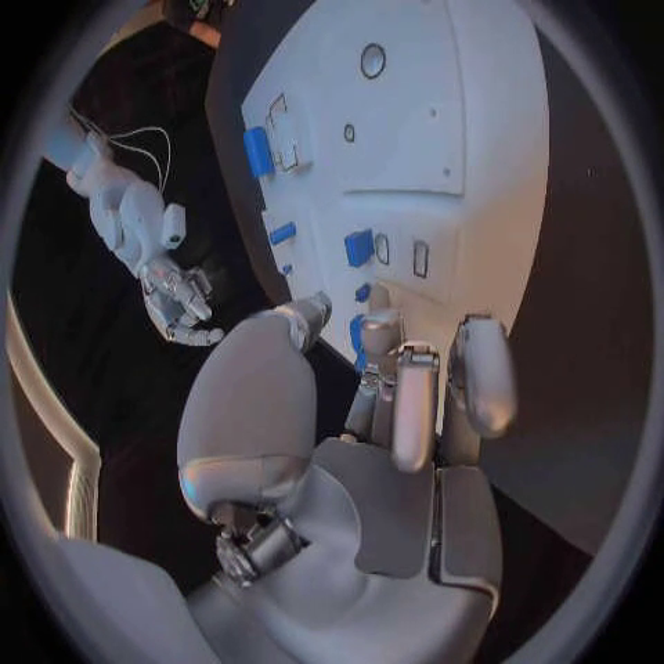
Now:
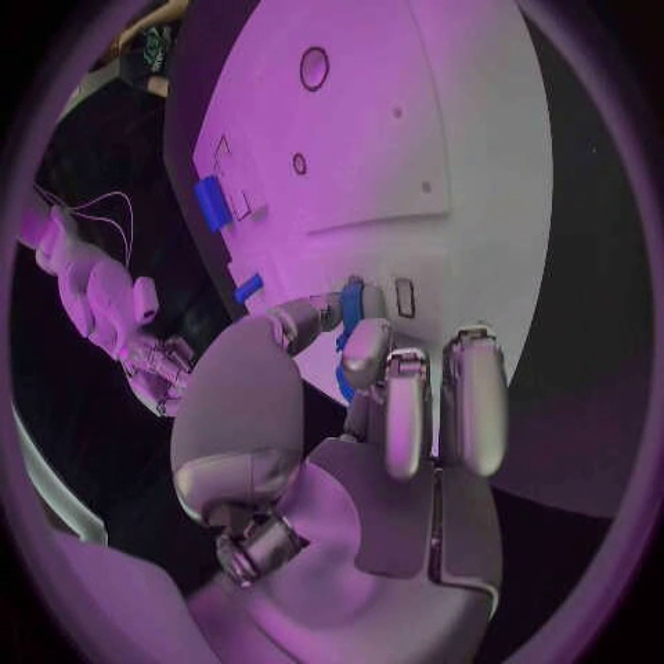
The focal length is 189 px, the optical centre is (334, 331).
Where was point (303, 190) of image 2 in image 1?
[348, 155]
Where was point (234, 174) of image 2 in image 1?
[286, 130]
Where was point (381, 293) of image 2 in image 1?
[400, 253]
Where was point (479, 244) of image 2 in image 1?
[484, 225]
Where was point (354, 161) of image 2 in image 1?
[395, 141]
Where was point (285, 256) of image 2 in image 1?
[322, 210]
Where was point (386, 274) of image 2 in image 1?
[407, 236]
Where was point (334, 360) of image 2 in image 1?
[351, 310]
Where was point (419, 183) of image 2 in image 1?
[442, 168]
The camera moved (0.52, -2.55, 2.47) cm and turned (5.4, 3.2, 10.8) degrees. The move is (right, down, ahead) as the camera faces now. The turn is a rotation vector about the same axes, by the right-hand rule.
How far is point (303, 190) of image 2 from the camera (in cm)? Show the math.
Match in image 1: (348, 155)
Lens distortion: too large to triangulate
Depth by eye: about 12.0 cm
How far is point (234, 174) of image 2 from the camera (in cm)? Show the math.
Match in image 1: (286, 130)
Lens distortion: too large to triangulate
Depth by eye: about 14.1 cm
